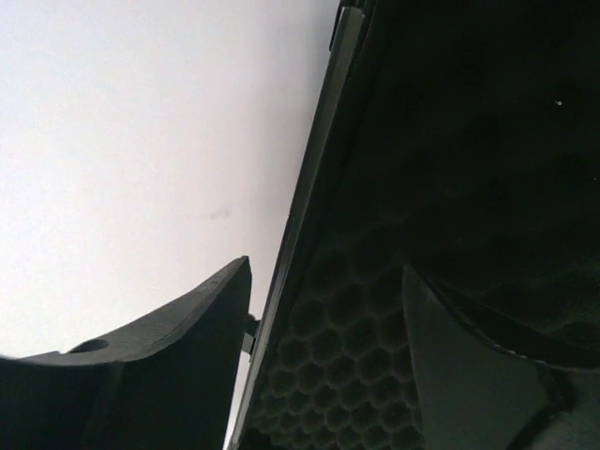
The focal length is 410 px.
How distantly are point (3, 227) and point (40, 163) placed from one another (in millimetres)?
35

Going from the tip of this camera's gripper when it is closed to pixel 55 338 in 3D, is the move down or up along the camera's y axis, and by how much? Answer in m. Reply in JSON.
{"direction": "down", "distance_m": 0.043}

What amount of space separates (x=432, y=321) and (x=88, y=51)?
166 mm

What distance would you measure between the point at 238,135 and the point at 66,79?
0.07 metres

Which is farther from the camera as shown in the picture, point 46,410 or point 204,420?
point 204,420

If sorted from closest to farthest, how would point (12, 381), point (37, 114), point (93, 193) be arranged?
point (12, 381) < point (37, 114) < point (93, 193)

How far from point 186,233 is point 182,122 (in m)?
0.06

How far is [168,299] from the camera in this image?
0.23m

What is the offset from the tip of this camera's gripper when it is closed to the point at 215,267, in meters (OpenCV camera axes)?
(-0.056, 0.007, 0.080)

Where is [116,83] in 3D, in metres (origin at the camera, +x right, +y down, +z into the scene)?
(-0.077, -0.060, 0.176)

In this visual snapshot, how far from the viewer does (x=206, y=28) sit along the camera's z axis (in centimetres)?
17.6

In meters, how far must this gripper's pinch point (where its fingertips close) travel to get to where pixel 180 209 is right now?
0.10

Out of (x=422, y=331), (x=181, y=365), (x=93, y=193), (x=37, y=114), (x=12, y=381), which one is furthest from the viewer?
(x=93, y=193)

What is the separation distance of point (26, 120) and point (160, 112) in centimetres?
5.2

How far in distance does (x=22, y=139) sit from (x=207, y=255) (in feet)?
0.32

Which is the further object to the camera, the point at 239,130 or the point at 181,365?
the point at 239,130

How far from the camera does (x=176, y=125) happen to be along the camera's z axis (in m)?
0.19

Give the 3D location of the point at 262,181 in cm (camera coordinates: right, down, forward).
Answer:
(-1.9, -2.3, 21.5)

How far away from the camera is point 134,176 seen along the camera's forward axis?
7.68 inches

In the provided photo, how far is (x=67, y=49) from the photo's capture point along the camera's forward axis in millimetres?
166

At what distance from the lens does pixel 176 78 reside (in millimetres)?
181

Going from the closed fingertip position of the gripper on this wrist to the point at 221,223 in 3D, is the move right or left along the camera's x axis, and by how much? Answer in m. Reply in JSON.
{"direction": "left", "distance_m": 0.051}

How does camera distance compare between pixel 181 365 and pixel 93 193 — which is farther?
pixel 93 193

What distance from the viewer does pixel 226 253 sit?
22.7 centimetres

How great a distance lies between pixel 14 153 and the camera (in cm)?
17.6

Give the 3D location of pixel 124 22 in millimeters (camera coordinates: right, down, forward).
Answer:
(-70, -81, 167)

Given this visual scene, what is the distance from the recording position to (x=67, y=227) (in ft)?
0.64
